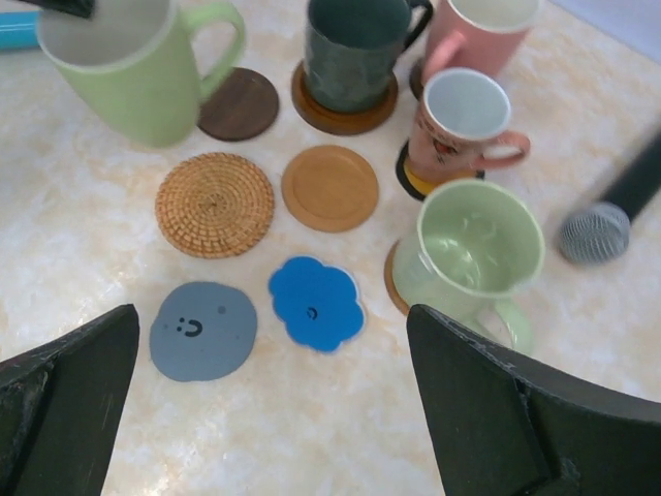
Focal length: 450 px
> How far apart, point to point, are the dark green cup @ column 359, row 33 and the pale green cup @ column 134, row 56? Use inches. Number only.
10.1
> What's the depth of the dark green cup @ column 359, row 33 in this frame? Use inches. Number only.
16.6
> How wide do my fingers need to spread to hold the grey-blue coaster @ column 203, row 328? Use inches. Number only.
3.4
